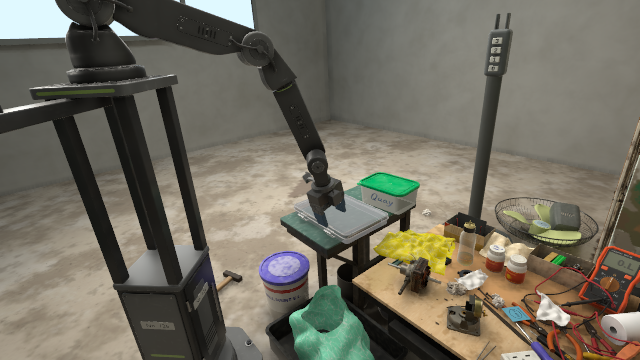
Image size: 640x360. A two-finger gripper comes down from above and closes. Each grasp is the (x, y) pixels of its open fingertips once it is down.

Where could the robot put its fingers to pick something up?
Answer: [[398, 274], [431, 281]]

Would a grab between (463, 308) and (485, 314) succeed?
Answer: Yes

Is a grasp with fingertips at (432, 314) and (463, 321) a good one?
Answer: No

